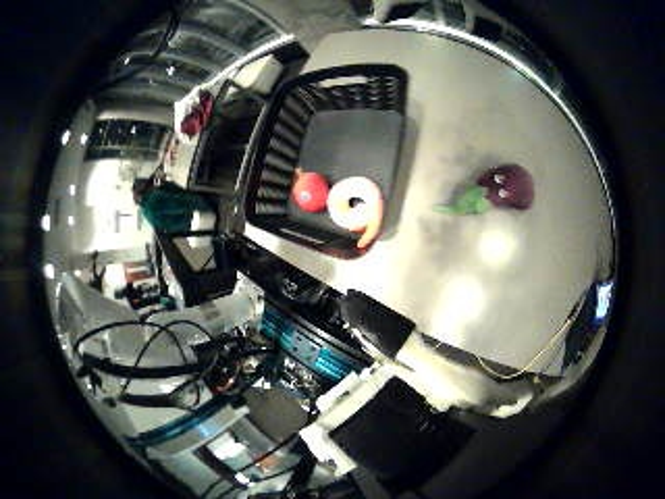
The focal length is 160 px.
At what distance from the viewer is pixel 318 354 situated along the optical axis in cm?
36.0

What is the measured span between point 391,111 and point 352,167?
17.8 centimetres

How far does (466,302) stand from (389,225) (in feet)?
0.817

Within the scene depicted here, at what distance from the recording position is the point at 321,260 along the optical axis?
0.406m

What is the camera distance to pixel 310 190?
324 mm

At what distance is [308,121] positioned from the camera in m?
0.377

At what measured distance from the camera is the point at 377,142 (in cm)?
31.1

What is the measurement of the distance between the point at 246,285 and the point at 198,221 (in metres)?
1.718

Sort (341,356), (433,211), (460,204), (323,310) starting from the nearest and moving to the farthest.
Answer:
(460,204), (433,211), (341,356), (323,310)

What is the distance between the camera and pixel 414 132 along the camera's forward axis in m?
0.275

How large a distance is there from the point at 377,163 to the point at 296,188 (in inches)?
7.50

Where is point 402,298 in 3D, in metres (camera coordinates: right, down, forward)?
(0.164, 0.119, 0.325)

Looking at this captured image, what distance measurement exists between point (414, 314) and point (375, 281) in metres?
0.123

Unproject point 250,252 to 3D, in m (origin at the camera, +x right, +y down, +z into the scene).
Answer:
(-0.660, 0.057, 1.223)

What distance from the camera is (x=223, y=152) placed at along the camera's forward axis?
1645 millimetres

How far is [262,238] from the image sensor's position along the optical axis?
0.493 meters

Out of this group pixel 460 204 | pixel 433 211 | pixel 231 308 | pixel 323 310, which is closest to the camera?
pixel 460 204

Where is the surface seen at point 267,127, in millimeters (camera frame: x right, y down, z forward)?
(-142, -269, 288)

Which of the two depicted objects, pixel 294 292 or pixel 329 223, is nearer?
pixel 329 223

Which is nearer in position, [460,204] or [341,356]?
[460,204]

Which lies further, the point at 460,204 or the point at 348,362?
the point at 348,362

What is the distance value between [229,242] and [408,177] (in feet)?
4.510

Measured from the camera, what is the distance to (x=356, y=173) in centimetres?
34.0
